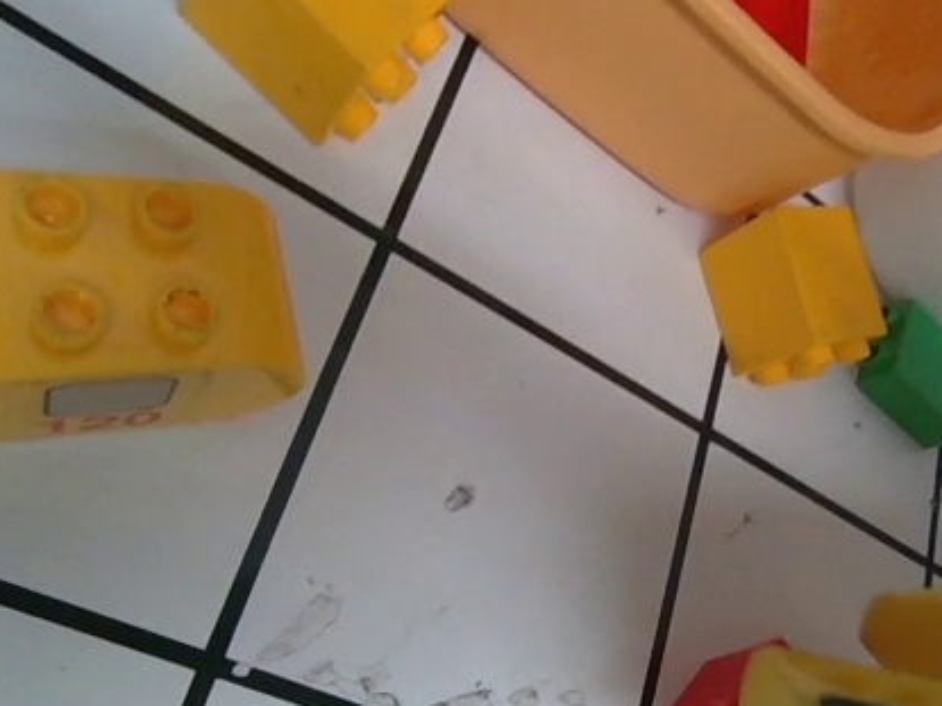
To crop away whatever lies beyond the green cube at x=920, y=375, on the side opposite the rounded yellow brick at x=53, y=209, which edge of the image would you trim, right or left?
=> right
If the column index for the rounded yellow brick at x=53, y=209 were accidentally copied from the green cube at x=920, y=375, would it be too small or too large, with columns numbered left to right?
=> too large
Pulled directly away from the camera, would the green cube at x=920, y=375 lead the way ahead of the rounded yellow brick at x=53, y=209?
=> yes
